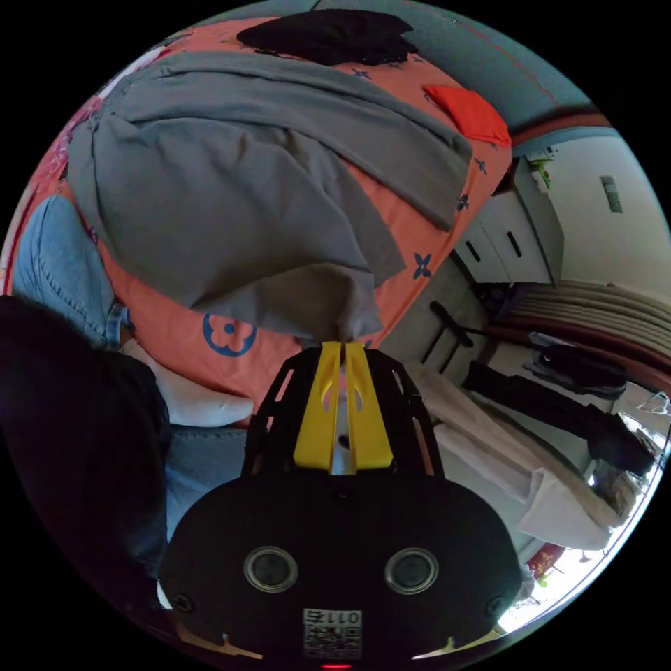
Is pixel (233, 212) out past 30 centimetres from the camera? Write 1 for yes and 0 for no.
0
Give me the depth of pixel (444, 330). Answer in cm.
108.9
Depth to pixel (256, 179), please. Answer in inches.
7.3
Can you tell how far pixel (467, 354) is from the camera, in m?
1.189
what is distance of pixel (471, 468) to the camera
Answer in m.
0.458
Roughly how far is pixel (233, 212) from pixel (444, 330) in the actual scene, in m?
1.189
